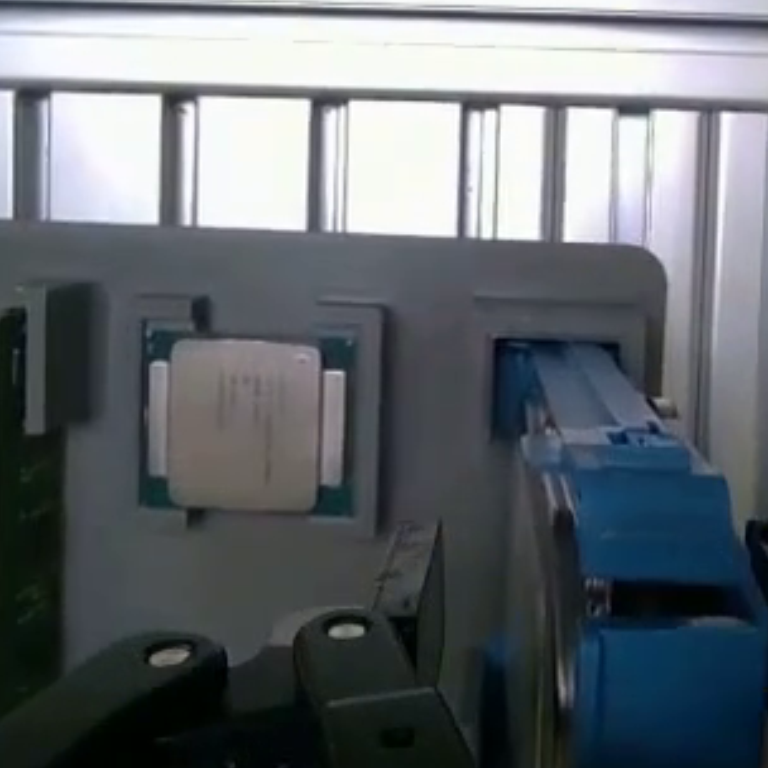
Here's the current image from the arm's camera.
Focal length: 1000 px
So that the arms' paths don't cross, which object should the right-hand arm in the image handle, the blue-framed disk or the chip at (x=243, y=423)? The blue-framed disk.
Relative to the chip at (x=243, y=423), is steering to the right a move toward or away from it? Away from.
